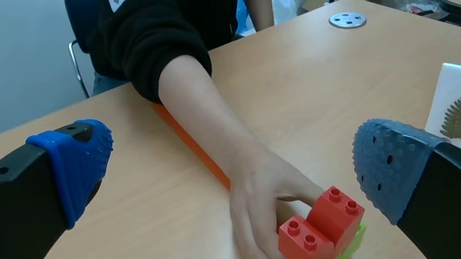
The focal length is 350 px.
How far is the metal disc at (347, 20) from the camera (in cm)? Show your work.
Real size ≈ 7.4 cm
Endpoints: (329, 20), (365, 20)
Size in the image = 365 − 329 = 36 px
Depth = focal length × real size ÷ size in the image = 350 × 7.4 ÷ 36 = 71.9 cm
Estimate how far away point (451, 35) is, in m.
0.652
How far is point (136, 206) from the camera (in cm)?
41.5
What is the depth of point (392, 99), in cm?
52.3
